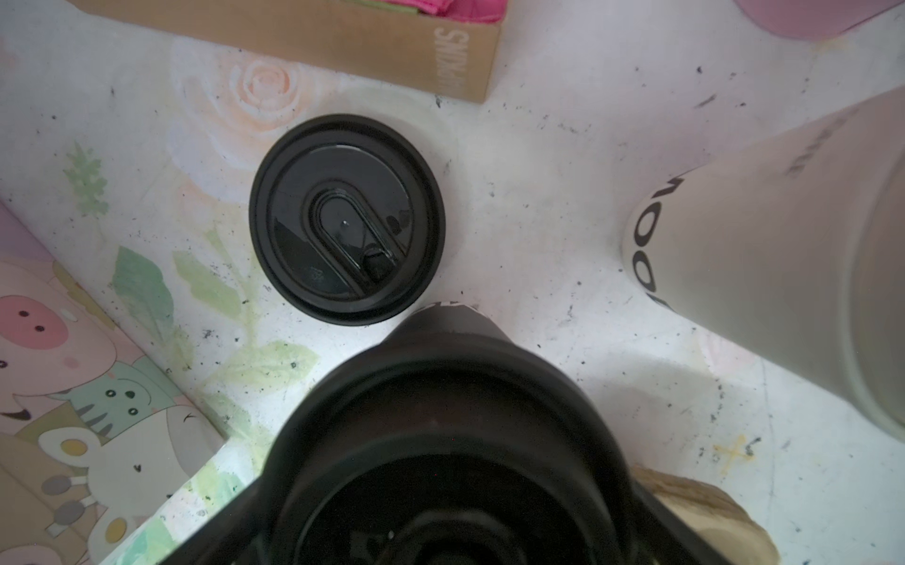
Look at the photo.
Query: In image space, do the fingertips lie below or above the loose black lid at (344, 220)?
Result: Below.
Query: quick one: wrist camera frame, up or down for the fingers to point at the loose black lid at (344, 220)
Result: Up.
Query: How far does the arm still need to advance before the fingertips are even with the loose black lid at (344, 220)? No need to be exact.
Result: 0.07 m.
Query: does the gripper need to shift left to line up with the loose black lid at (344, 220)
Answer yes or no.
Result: Yes.
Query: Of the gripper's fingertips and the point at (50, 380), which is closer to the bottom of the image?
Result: The gripper's fingertips.
